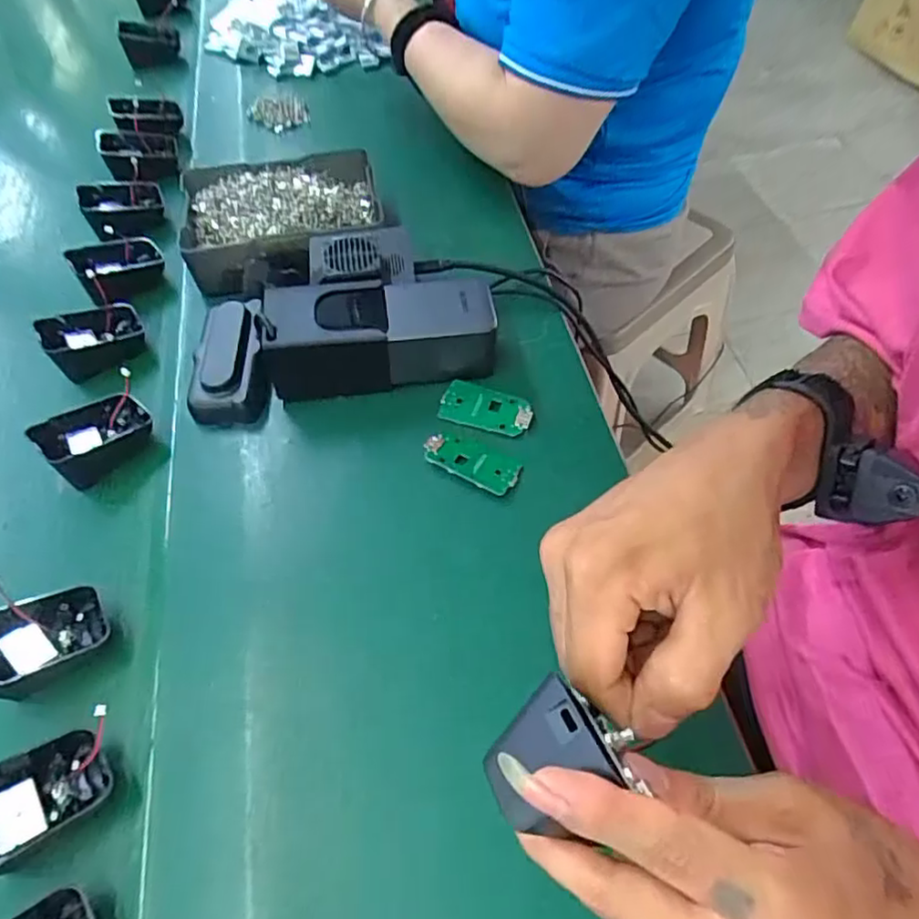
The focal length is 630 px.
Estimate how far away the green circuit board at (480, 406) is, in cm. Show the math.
Endpoints: (441, 397), (531, 425)
Real span ≈ 6.6 cm
Span in the image = √((531 − 441)² + (425 − 397)²) = 94 px
Depth = focal length × real span ÷ span in the image = 630 × 6.6 ÷ 94 = 44.2 cm
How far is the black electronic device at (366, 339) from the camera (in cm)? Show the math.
Endpoints: (263, 347), (497, 326)
Real span ≈ 16.5 cm
Span in the image = √((497 − 263)² + (347 − 326)²) = 235 px
Depth = focal length × real span ÷ span in the image = 630 × 16.5 ÷ 235 = 44.2 cm
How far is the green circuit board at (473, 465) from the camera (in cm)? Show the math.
Endpoints: (425, 442), (517, 483)
Real span ≈ 6.6 cm
Span in the image = √((517 − 425)² + (483 − 442)²) = 101 px
Depth = focal length × real span ÷ span in the image = 630 × 6.6 ÷ 101 = 41.2 cm
